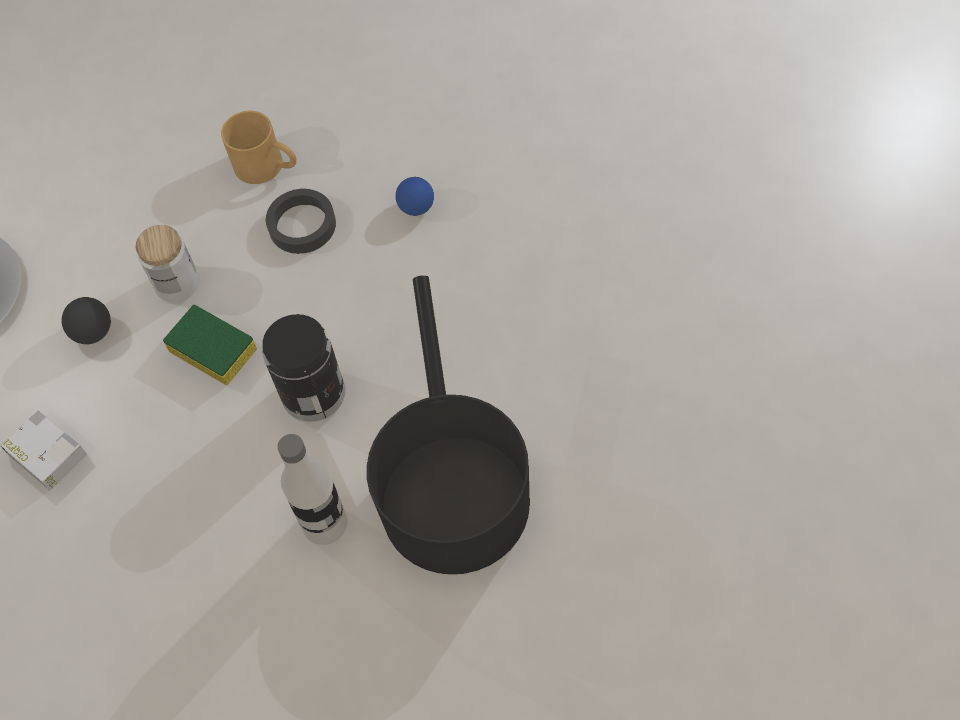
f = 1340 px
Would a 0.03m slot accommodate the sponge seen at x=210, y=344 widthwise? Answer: no
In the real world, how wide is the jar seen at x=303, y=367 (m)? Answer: 0.08
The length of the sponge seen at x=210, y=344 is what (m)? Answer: 0.11
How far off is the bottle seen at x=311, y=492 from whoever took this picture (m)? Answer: 1.59
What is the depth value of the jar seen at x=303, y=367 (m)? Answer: 1.69
